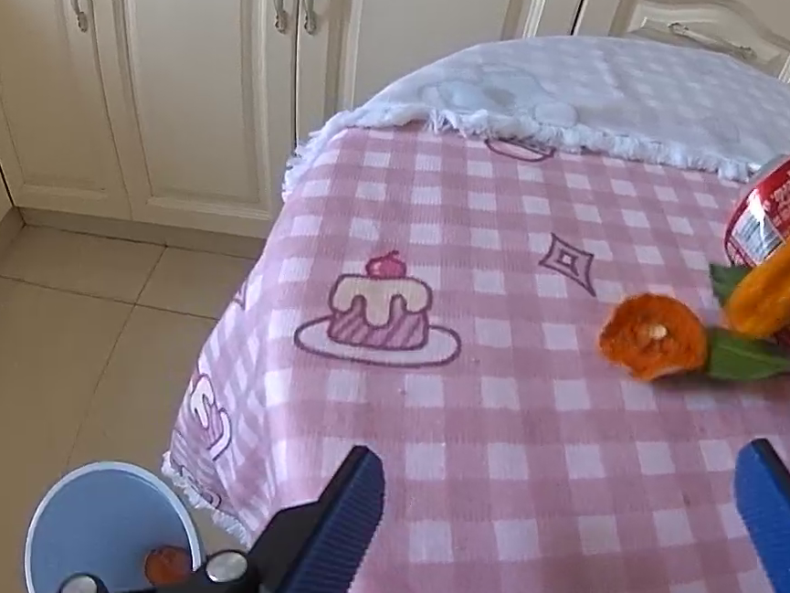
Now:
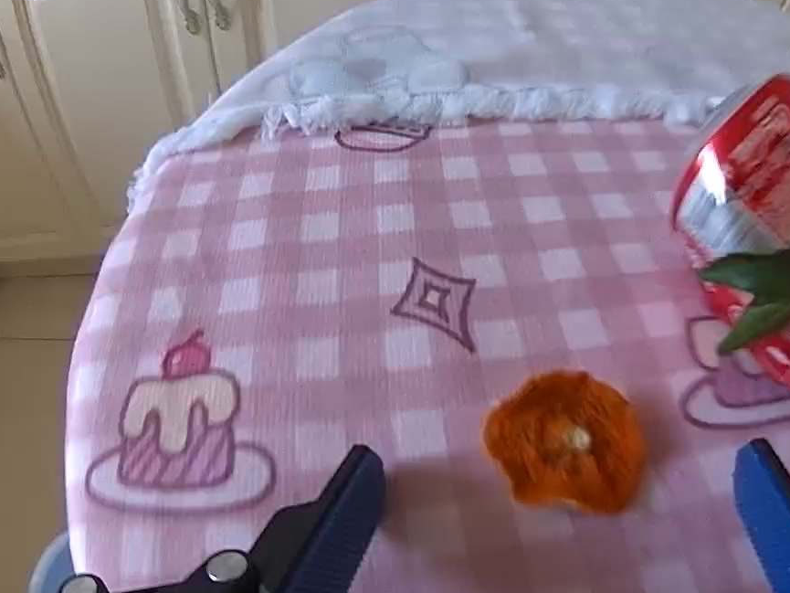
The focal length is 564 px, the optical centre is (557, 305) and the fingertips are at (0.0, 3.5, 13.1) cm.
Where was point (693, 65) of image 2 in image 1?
[739, 137]
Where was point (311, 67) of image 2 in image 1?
[457, 85]
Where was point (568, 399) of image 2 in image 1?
[657, 309]
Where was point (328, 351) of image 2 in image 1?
[495, 278]
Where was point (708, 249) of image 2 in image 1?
[749, 255]
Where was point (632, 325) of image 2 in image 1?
[694, 299]
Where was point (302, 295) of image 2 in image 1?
[474, 241]
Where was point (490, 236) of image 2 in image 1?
[601, 228]
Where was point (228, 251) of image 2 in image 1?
[412, 203]
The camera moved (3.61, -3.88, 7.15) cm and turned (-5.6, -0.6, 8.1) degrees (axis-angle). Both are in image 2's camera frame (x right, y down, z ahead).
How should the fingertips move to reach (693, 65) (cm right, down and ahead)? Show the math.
In image 1: (739, 137)
Lens distortion: too large to triangulate
Estimated depth ≈ 26.8 cm
Right of the camera ≈ 7.0 cm
Down from the camera ≈ -12.5 cm
From the fingertips = (right, down, depth) - fingertips = (7.0, -12.5, 26.8) - (0.0, 3.5, 13.1) = (7.0, -16.0, 13.7) cm
Would closing now pinch that exact spot? no
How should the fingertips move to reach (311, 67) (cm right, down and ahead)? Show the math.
In image 1: (457, 85)
Lens distortion: too large to triangulate
Estimated depth ≈ 21.7 cm
Right of the camera ≈ -10.9 cm
Down from the camera ≈ -10.6 cm
From the fingertips = (right, down, depth) - fingertips = (-10.9, -10.6, 21.7) - (0.0, 3.5, 13.1) = (-10.9, -14.1, 8.6) cm
Would closing now pinch that exact spot? no
